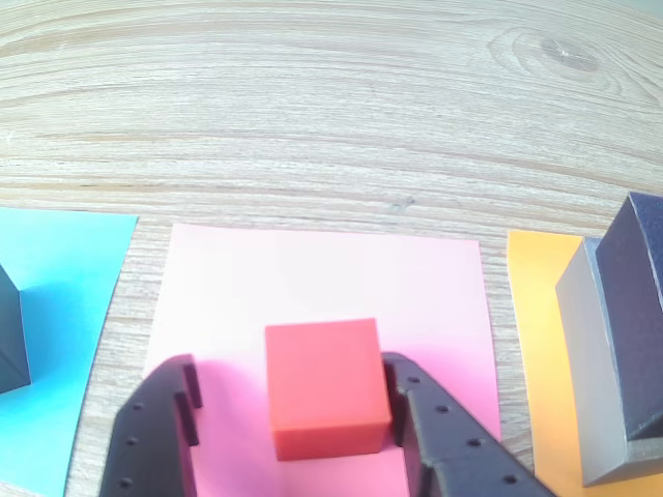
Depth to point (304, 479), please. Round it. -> The depth is 12 cm.
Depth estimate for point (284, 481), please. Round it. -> 12 cm, roughly.
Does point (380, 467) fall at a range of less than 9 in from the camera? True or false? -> True.
